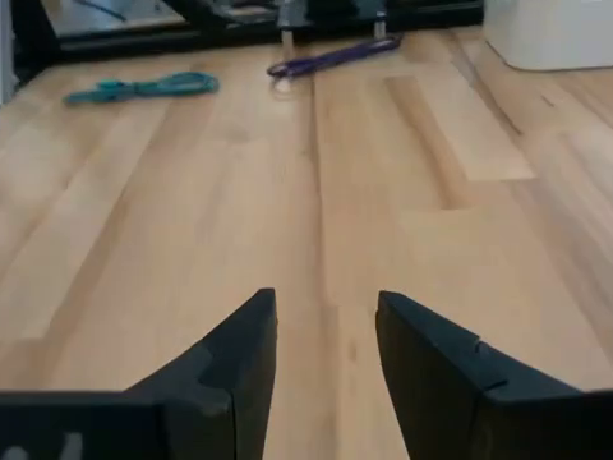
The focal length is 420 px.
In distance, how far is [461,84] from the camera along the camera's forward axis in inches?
14.56

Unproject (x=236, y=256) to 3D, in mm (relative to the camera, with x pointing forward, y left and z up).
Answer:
(231, 39, -15)

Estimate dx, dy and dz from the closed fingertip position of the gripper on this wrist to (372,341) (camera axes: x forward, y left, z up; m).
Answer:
(0.074, -0.022, -0.030)

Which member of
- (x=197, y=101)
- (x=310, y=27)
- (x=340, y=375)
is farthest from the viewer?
(x=310, y=27)

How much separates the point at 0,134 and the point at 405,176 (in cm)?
36.5

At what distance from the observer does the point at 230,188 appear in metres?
0.28

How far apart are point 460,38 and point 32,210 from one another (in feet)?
1.44

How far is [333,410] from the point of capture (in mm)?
162

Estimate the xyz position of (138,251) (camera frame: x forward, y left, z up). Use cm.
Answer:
(23.9, 9.8, -1.2)

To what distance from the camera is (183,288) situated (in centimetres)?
21.5

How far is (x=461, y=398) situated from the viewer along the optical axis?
0.07m

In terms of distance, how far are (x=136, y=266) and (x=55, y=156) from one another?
170mm

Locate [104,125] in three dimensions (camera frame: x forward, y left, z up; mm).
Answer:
(367, 182, 94)

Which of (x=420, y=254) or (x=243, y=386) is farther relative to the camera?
(x=420, y=254)

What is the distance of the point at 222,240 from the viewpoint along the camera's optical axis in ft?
0.79

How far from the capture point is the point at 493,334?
0.18 meters

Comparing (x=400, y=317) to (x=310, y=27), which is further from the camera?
(x=310, y=27)

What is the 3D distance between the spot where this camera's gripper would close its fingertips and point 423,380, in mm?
36

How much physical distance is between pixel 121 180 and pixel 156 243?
0.08 meters

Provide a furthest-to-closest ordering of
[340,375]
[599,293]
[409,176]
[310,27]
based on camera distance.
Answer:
[310,27] > [409,176] > [599,293] > [340,375]

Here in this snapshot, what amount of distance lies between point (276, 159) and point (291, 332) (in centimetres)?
15.0

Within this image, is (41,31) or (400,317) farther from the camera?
(41,31)

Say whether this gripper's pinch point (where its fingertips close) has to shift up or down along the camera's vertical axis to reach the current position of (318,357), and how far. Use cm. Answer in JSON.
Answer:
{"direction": "down", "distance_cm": 3.6}

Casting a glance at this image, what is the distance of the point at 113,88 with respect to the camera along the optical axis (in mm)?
406

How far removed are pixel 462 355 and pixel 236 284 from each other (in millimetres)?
158

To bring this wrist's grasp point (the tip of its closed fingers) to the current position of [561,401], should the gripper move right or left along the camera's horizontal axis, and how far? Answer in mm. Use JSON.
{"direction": "right", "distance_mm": 21}

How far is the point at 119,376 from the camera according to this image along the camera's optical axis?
17.9cm
